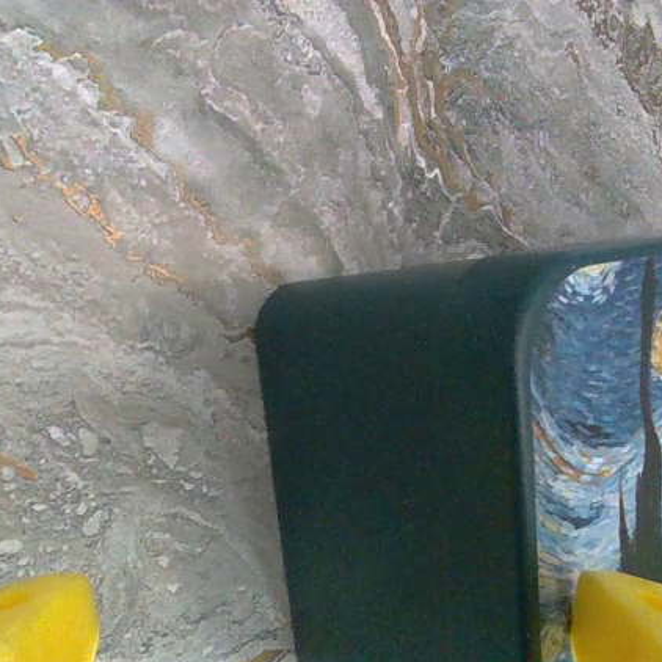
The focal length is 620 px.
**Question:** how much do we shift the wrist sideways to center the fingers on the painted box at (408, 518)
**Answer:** Right: 1.3 cm.

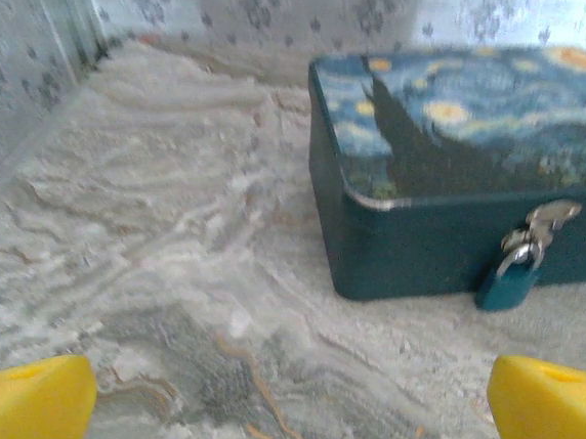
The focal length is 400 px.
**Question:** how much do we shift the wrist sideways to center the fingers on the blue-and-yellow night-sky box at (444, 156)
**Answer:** Right: 6.7 cm.

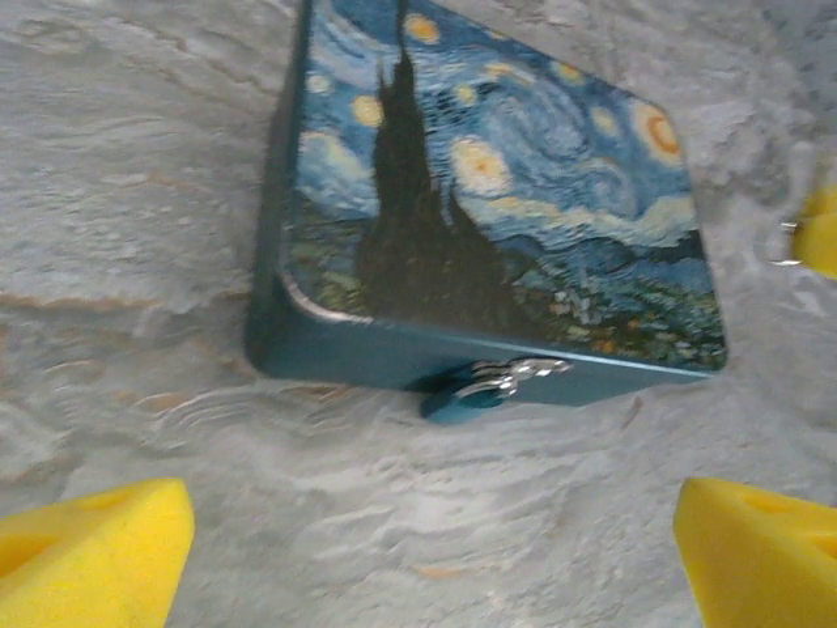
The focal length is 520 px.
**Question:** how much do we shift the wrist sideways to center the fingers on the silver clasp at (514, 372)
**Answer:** Right: 2.8 cm.

